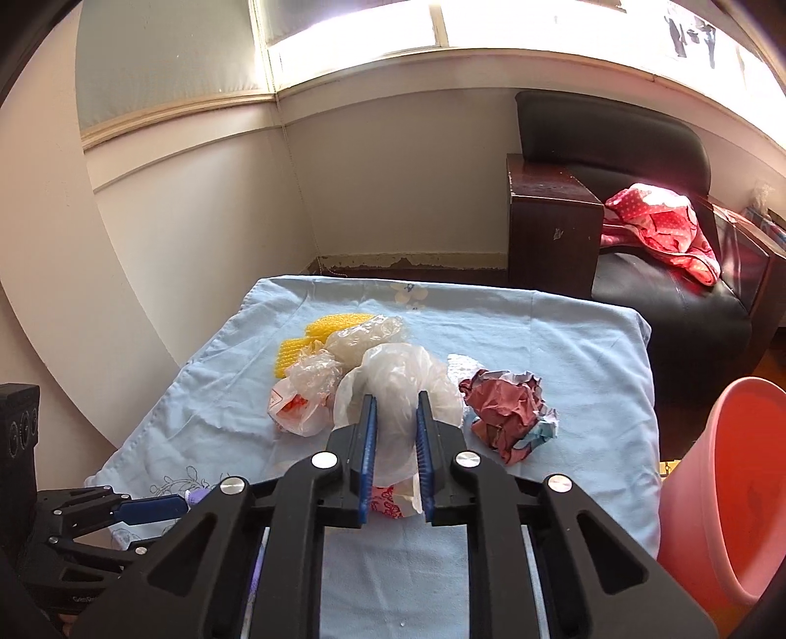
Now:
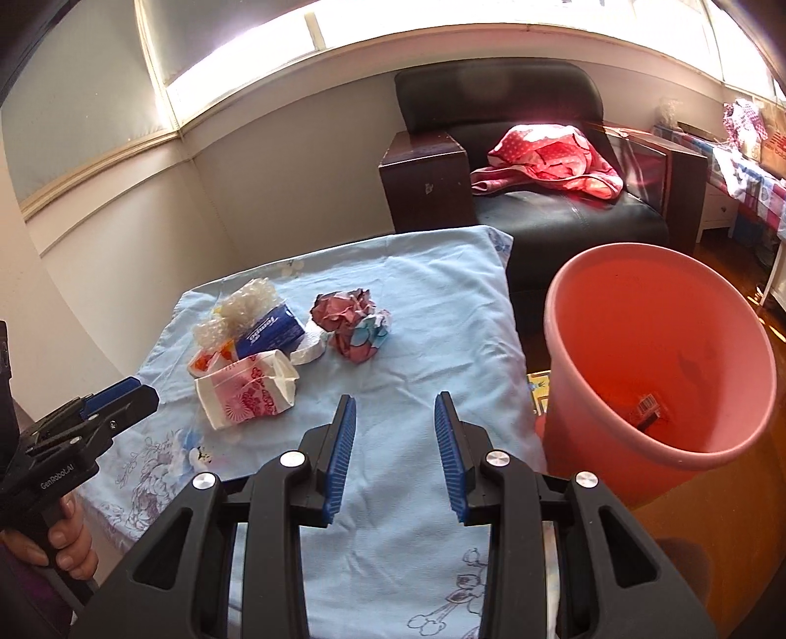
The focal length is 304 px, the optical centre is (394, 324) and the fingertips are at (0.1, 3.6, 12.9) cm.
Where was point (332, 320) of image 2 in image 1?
[499, 414]
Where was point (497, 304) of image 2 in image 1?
[652, 421]
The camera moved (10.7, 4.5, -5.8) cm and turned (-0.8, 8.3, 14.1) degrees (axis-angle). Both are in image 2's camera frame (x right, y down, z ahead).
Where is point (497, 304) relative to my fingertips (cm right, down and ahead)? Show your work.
In image 1: (652, 421)
Lens distortion: too large to triangulate
Estimated depth ~ 26.1 cm
Right of the camera ~ 9.2 cm
Down from the camera ~ -1.8 cm
Offset = (right, down, depth) - fingertips = (9.2, -1.8, 26.1) - (0.1, 3.6, 12.9) = (9.1, -5.4, 13.2) cm
Would closing now pinch that exact spot? no
